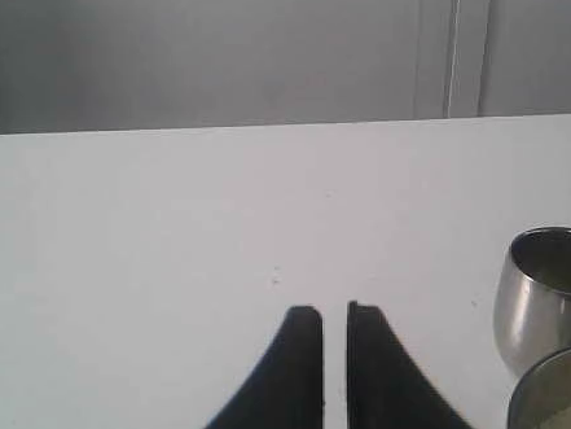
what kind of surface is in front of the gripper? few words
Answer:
A plain white tabletop
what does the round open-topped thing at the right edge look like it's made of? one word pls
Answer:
Metal
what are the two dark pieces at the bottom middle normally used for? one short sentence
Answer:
They're gripper fingers, used for grasping and holding objects.
Of the two, the surface at (80, 62) and the surface at (290, 253), which one is farther back?
Answer:
The surface at (80, 62).
What is the distance between the camera and the surface at (312, 93) (centimetres)? Write numbers in words.
Answer:
One hundred six centimetres.
What's the camera's distance to the cup seen at (566, 294) (centimetres)? Write numbers in words.
Answer:
Thirty-five centimetres.
Check whether the surface at (320, 231) lies at a greater depth than the surface at (64, 414). Reply YES or NO.
Answer:
YES.
